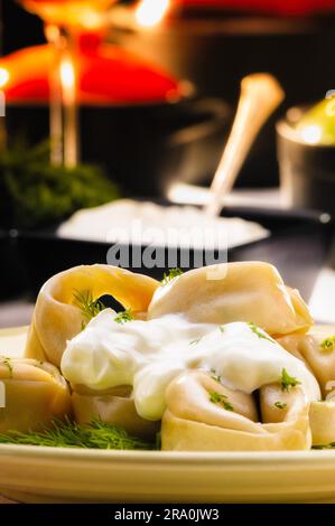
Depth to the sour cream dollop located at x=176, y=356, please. 50.0 centimeters.
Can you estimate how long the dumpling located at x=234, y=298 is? 4.3 centimeters.
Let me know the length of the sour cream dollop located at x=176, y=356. 6.5 centimeters.
